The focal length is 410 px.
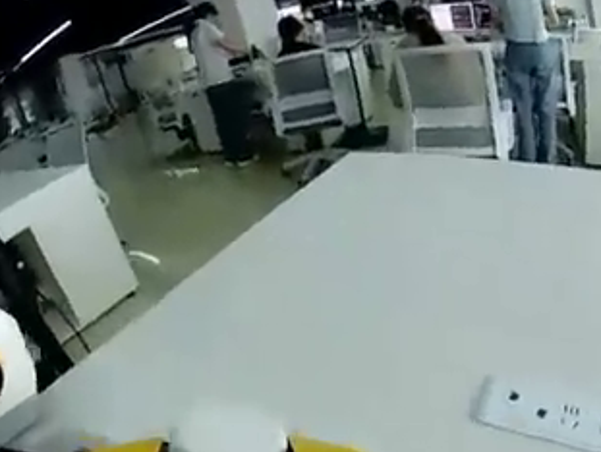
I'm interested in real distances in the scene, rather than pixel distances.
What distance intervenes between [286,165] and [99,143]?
283.0 centimetres

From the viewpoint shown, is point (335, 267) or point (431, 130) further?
point (431, 130)

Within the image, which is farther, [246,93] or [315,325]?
[246,93]

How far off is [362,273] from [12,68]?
550.0cm

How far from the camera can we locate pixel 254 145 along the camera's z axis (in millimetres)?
3737

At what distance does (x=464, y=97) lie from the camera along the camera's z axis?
166.6 cm

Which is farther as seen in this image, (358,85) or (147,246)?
(358,85)

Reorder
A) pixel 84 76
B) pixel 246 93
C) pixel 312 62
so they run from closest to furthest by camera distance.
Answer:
pixel 312 62 < pixel 246 93 < pixel 84 76

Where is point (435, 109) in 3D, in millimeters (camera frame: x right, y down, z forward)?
(636, -533, 1756)

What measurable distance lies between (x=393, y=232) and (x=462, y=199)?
157 mm

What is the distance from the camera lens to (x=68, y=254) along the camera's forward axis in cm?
167.2

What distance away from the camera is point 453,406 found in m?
0.32

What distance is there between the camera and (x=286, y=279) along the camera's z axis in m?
0.56

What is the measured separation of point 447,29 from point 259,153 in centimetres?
203.9

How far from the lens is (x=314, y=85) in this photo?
2658mm

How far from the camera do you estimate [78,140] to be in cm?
228.7

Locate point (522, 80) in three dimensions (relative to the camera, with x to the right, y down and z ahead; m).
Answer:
(1.393, -0.886, 2.115)

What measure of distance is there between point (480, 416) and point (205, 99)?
12.975 ft

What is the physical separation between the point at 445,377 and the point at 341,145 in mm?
3001

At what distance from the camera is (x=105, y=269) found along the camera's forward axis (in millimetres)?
1858

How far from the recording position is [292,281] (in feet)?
1.79

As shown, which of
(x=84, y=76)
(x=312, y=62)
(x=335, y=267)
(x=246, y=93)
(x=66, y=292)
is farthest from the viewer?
(x=84, y=76)

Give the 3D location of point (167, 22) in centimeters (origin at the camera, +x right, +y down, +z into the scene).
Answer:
(-164.0, -276.7, 476.1)
